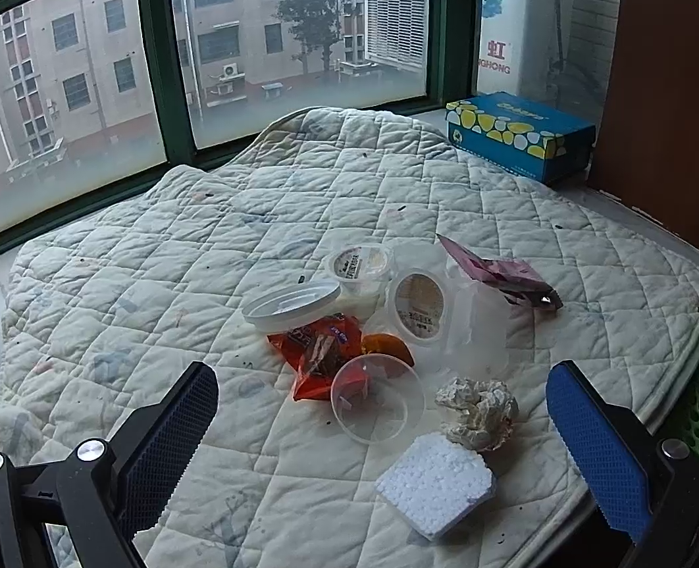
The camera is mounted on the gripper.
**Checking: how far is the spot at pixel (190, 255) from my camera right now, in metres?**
Roughly 0.484 m.

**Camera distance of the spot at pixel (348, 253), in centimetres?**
Roughly 42.1 cm.

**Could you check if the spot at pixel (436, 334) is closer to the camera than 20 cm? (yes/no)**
No.

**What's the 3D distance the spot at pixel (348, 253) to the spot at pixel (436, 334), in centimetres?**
Roughly 13.2 cm.

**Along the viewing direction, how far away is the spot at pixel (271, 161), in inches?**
Roughly 26.2 in.

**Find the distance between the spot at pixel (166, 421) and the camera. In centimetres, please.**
Roughly 8.5 cm.

